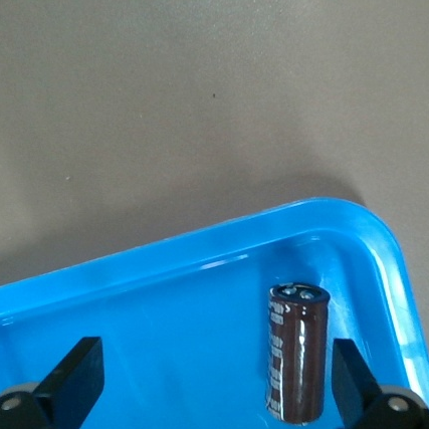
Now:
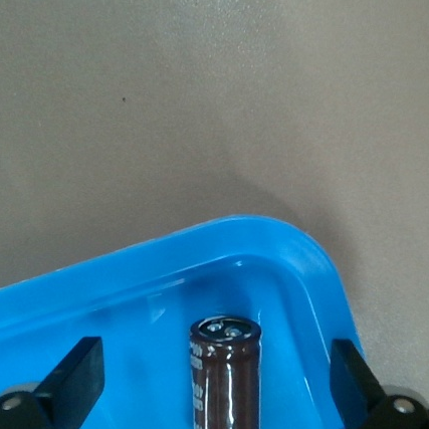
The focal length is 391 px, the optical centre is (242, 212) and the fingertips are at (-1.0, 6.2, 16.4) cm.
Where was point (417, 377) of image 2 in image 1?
out of view
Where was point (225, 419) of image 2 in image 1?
[298, 364]
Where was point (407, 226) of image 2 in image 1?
out of view
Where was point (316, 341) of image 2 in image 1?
[378, 306]
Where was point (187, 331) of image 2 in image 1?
[267, 292]
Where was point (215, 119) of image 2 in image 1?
[294, 113]
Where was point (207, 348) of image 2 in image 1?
[285, 307]
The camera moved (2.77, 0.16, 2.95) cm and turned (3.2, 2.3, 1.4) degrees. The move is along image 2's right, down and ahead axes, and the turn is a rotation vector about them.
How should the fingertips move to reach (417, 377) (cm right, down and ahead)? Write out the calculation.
In image 1: out of view, so can't triangulate
Estimated depth ≈ 17.4 cm
Right of the camera = (x - centre x) × depth / focal length = (417 - 242) × 17.4 / 391 = 7.8 cm
Down from the camera = (y - centre y) × depth / focal length = (377 - 212) × 17.4 / 391 = 7.3 cm
From the fingertips = (right, down, depth) - fingertips = (7.8, 7.3, 17.4) - (-1.0, 6.2, 16.4) = (8.8, 1.1, 1.0) cm
Would the fingertips close on that exact spot? no
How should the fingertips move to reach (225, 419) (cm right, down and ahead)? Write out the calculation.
In image 1: (298, 364)
Lens distortion: small
Corrected for the turn = (298, 364) rotated by (-3.2, -2.3, -1.4) degrees = (287, 388)
Disparity in x = 287 - 225 = 62 px
Pixels from centre = 287 - 242 = 45 px
Depth = (focal length × move right - pixels from centre × move ahead) / disparity = (391 × 2.77 - 45 × 2.95) / 62 = (1083.07 - 132.75) / 62 = 950.32 / 62 = 15.3 cm
Right of the camera = (x - centre x) × depth / focal length = (225 - 242) × 15.3 / 391 = -0.7 cm
Down from the camera = (y - centre y) × depth / focal length = (419 - 212) × 15.3 / 391 = 8.1 cm
From the fingertips = (right, down, depth) - fingertips = (-0.7, 8.1, 15.3) - (-1.0, 6.2, 16.4) = (0.3, 1.9, -1.1) cm
Would the fingertips close on that exact spot? no
